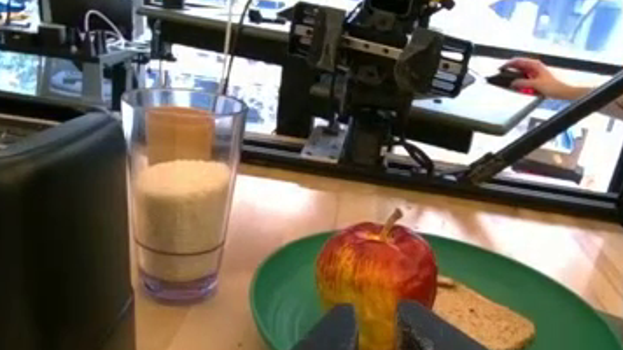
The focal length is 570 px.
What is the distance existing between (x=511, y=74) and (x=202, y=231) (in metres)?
1.151

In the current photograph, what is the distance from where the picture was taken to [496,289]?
46.1cm

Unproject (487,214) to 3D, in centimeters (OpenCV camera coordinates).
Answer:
(22.3, 5.1, 71.5)

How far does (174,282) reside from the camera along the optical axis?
16.45 inches

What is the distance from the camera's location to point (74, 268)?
0.238 metres

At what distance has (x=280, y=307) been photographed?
392 mm

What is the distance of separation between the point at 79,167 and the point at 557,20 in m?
3.669

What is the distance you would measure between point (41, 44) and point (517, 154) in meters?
1.805

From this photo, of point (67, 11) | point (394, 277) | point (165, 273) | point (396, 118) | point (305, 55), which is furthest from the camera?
point (67, 11)

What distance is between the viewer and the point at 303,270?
436 millimetres

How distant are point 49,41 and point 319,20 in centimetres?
174.2

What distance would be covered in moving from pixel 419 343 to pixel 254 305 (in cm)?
28.1

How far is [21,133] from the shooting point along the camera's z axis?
0.280 metres

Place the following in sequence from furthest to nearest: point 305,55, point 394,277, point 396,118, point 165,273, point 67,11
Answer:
point 67,11
point 396,118
point 305,55
point 165,273
point 394,277

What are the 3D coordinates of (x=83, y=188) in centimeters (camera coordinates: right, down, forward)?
(-9.6, 0.6, 23.9)

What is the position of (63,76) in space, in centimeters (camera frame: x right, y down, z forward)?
(-108.1, -42.7, 252.1)

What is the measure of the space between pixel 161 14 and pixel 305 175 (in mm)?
633

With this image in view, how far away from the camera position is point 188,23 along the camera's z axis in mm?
1189

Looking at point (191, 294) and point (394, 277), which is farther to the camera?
point (191, 294)

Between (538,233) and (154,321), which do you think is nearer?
(154,321)

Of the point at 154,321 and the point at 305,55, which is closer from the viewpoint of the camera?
the point at 154,321

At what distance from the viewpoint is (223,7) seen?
126.3 cm

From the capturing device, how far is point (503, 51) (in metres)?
3.501
